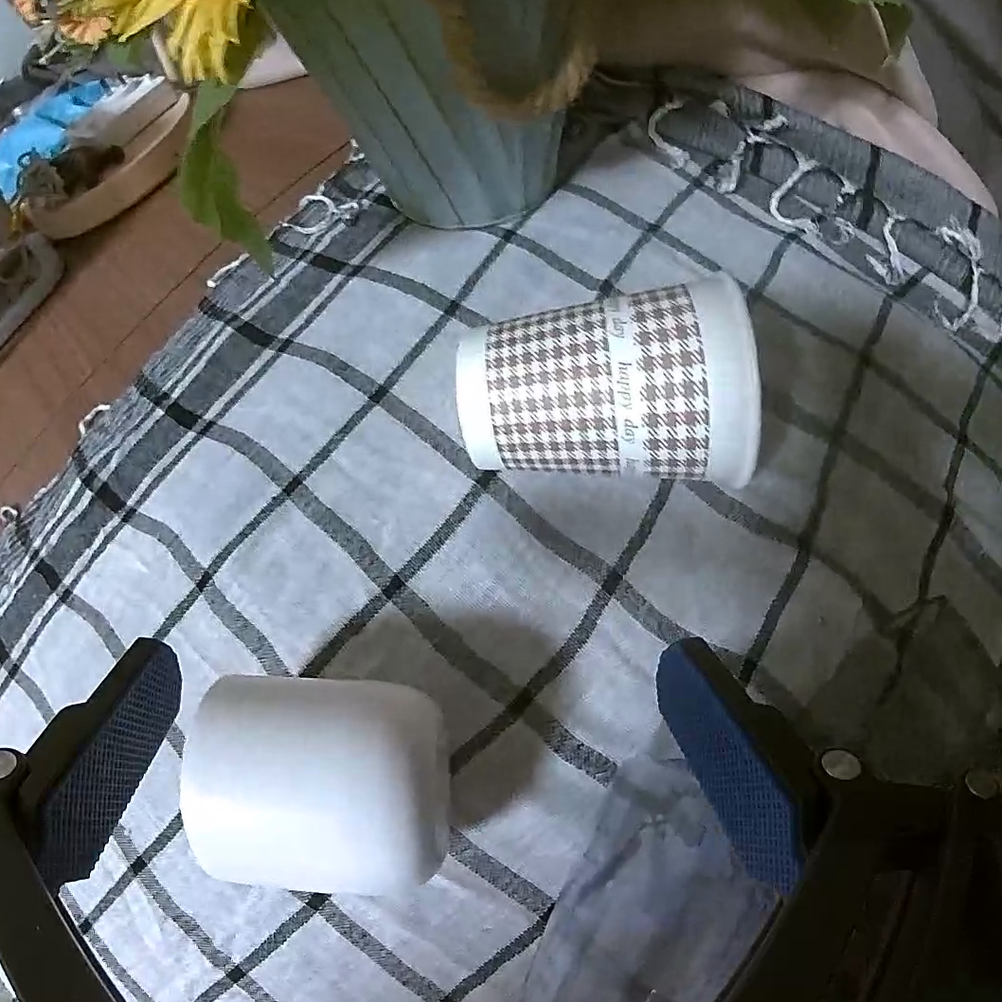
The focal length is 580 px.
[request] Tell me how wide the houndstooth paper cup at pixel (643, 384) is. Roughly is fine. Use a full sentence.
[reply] Side to side, the width of the houndstooth paper cup at pixel (643, 384) is about 55 mm.
